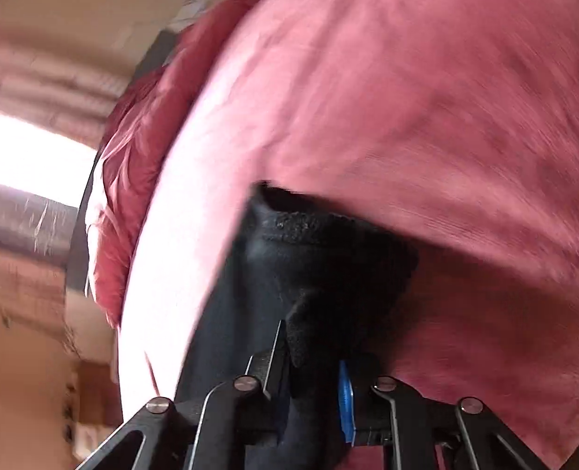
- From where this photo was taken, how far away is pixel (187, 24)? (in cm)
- Around 157.9 centimeters.
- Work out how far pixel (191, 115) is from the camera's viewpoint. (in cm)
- 94.6 centimeters, roughly.
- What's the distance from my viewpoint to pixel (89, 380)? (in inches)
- Maybe 66.9 inches.
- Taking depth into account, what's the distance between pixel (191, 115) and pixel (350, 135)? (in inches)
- I get 37.1 inches.
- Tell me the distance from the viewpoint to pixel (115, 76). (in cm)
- Around 151.1 centimeters.
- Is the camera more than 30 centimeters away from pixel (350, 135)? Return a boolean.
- false
